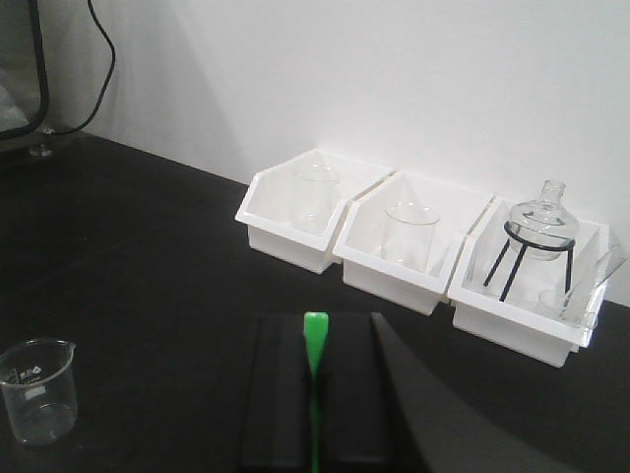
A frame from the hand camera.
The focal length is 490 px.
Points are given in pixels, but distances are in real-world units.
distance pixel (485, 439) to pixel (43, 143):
43.2 in
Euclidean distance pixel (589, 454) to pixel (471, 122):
18.0 in
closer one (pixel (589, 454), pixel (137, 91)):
pixel (589, 454)
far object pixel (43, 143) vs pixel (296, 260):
pixel (43, 143)
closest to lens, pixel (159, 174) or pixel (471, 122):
pixel (471, 122)
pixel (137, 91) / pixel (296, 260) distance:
23.3 in
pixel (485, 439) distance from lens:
2.8 in
